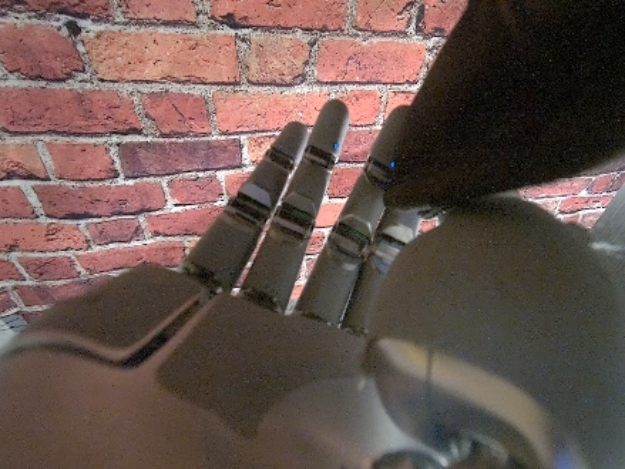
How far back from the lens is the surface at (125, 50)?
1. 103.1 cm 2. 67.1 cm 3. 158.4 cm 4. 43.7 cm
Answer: 4
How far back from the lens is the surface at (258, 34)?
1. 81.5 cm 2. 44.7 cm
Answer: 2
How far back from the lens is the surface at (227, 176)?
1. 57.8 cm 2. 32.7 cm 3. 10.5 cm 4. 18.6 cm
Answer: 1
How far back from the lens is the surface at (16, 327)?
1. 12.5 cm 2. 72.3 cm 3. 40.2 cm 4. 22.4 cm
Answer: 2
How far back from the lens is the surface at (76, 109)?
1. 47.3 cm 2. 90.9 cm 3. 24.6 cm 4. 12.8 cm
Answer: 1
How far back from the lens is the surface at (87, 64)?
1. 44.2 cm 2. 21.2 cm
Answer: 1
